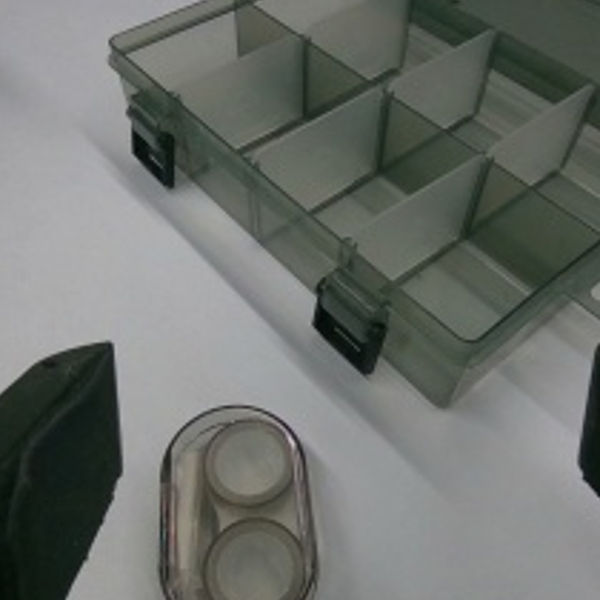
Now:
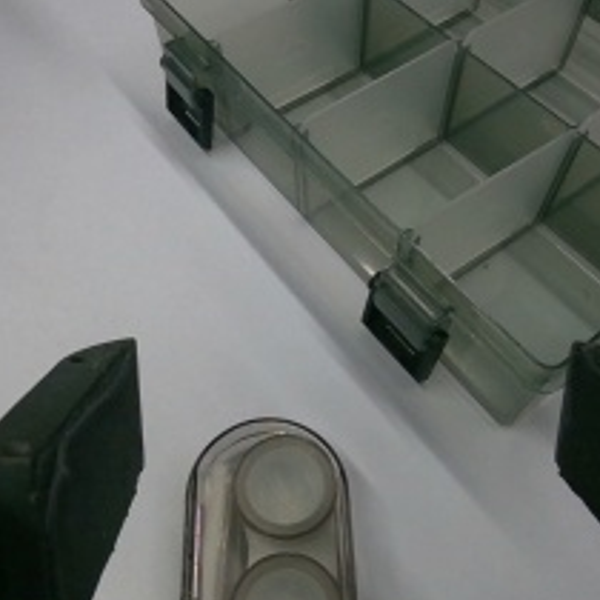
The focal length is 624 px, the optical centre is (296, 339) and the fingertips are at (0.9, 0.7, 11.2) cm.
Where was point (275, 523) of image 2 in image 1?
[242, 495]
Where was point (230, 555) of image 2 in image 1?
[201, 526]
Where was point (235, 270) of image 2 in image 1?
[198, 288]
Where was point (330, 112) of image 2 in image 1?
[276, 147]
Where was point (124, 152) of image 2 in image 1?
[94, 192]
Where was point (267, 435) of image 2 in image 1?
[231, 420]
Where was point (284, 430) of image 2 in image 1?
[247, 415]
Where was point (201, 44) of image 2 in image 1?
[163, 95]
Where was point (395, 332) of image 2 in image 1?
[342, 332]
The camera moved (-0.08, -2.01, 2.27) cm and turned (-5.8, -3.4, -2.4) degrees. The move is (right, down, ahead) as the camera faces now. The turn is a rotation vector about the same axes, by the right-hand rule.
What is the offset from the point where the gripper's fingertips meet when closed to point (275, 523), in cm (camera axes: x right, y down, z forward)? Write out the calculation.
Same point in image 1: (242, 495)
Lens distortion: small
With the camera's turn undone = (242, 495) rotated by (5.8, 3.4, 2.4) degrees = (275, 427)
Shift in y = 427 − 523 = -96 px
Pixels from centre = 427 − 339 = 88 px
Depth = (focal length × move down − pixels from centre × move ahead) ÷ shift = (624 × (-2.01) − 88 × 2.27) ÷ (-96) = (-1254.24 − 199.76) ÷ (-96) = -1454 ÷ (-96) = 15.1 cm
Right of the camera = (x − centre x) × depth ÷ focal length = (275 − 296) × 15.1 ÷ 624 = -0.5 cm
Down from the camera = (y − centre y) × depth ÷ focal length = (523 − 339) × 15.1 ÷ 624 = 4.5 cm
Offset = (right, down, depth) − fingertips = (-0.5, 4.5, 15.1) − (0.9, 0.7, 11.2) = (-1.4, 3.8, 3.9) cm
Between the fingers? no
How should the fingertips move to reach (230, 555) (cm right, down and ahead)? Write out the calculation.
Same point in image 1: (201, 526)
Lens distortion: small
With the camera's turn undone = (201, 526) rotated by (5.8, 3.4, 2.4) degrees = (234, 455)
Shift in y = 455 − 555 = -100 px
Pixels from centre = 455 − 339 = 116 px
Depth = (focal length × move down − pixels from centre × move ahead) ÷ shift = (624 × (-2.01) − 116 × 2.27) ÷ (-100) = (-1254.24 − 263.32) ÷ (-100) = -1517.56 ÷ (-100) = 15.2 cm
Right of the camera = (x − centre x) × depth ÷ focal length = (230 − 296) × 15.2 ÷ 624 = -1.6 cm
Down from the camera = (y − centre y) × depth ÷ focal length = (555 − 339) × 15.2 ÷ 624 = 5.3 cm
Offset = (right, down, depth) − fingertips = (-1.6, 5.3, 15.2) − (0.9, 0.7, 11.2) = (-2.5, 4.6, 4.0) cm
Between the fingers? no
